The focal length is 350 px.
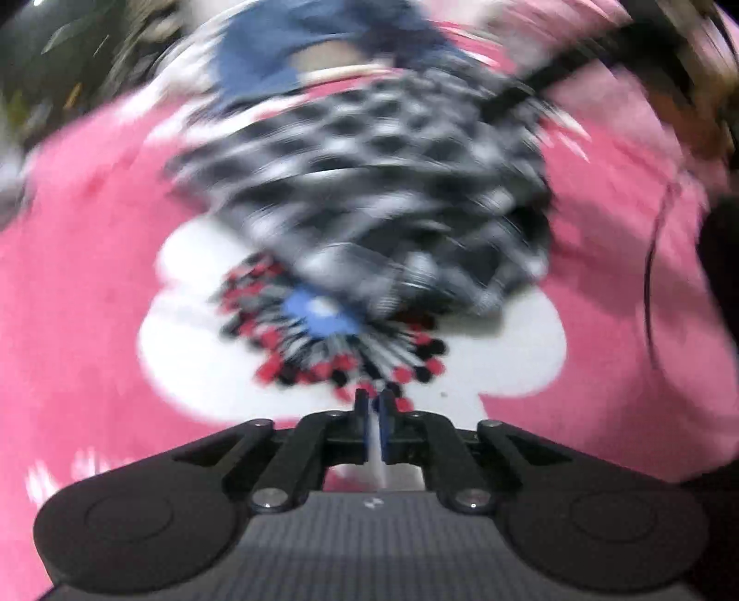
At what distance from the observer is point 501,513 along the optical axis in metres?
0.05

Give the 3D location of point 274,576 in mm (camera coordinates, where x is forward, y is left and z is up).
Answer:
(37, 14, -36)

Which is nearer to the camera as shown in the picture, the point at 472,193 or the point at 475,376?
the point at 475,376

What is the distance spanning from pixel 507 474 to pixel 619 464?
135 millimetres

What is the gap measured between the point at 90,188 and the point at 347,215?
36.1cm

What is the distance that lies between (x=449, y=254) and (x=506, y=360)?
7.0 cm

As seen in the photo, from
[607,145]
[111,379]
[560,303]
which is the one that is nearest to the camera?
[111,379]

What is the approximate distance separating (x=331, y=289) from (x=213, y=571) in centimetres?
16.3

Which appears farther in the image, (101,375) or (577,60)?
(101,375)

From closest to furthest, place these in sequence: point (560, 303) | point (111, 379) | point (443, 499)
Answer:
point (443, 499), point (111, 379), point (560, 303)

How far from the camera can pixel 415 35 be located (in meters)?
0.51

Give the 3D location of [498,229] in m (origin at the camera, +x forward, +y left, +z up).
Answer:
(0.211, -0.082, 0.058)

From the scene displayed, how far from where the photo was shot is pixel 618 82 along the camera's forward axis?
345mm

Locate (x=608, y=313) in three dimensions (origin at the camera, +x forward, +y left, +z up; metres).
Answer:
(0.197, -0.163, 0.003)

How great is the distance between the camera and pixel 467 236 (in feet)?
0.68

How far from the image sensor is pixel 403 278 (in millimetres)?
187

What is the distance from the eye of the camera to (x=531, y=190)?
0.701 feet

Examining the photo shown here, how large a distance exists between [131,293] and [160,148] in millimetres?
266

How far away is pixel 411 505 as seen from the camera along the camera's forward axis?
5.7 cm

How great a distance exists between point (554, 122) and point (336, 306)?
17.31 inches

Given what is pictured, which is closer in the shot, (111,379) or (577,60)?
(577,60)

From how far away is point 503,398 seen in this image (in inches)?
6.61

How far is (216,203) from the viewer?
9.05 inches
